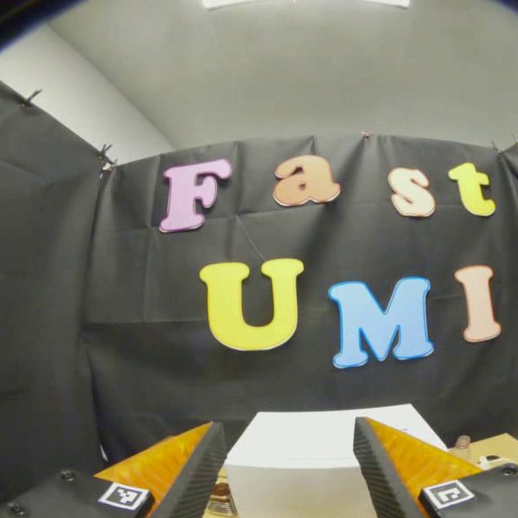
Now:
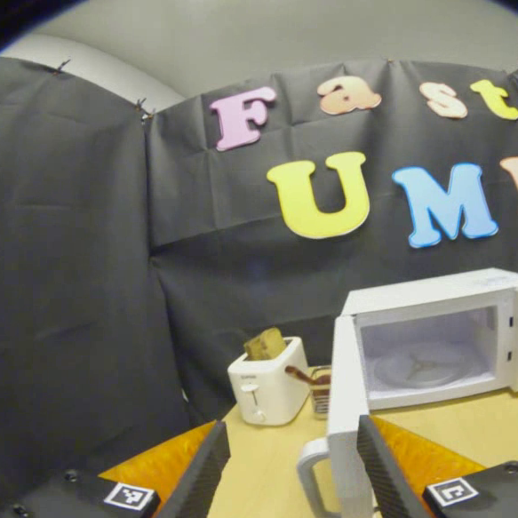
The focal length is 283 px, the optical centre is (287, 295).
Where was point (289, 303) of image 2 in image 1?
[207, 403]
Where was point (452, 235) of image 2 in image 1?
[381, 356]
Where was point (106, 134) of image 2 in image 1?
[58, 188]
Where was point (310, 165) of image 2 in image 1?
[245, 269]
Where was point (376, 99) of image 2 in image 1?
[334, 191]
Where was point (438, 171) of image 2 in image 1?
[380, 287]
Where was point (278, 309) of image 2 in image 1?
[196, 407]
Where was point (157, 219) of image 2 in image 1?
[92, 294]
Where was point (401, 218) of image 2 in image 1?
[329, 337]
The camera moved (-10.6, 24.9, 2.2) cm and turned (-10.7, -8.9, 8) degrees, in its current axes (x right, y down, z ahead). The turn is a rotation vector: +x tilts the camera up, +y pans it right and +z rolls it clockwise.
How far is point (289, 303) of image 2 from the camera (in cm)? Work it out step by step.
In image 1: (207, 403)
Lens distortion: too large to triangulate
Estimated depth ≈ 95.5 cm
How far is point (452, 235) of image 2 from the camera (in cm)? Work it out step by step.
In image 1: (381, 356)
Lens distortion: too large to triangulate
Estimated depth ≈ 87.1 cm
